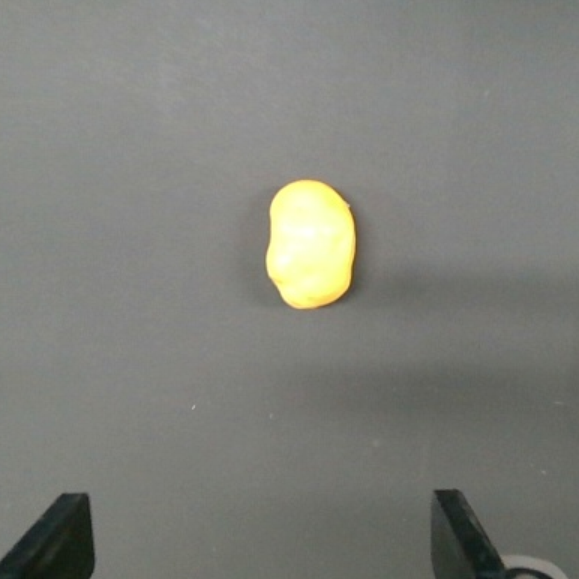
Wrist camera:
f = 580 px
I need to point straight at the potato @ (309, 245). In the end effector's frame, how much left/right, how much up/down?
1.7 centimetres right and 8.6 centimetres up
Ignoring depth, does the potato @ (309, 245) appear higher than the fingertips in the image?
Yes
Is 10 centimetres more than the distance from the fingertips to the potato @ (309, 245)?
No
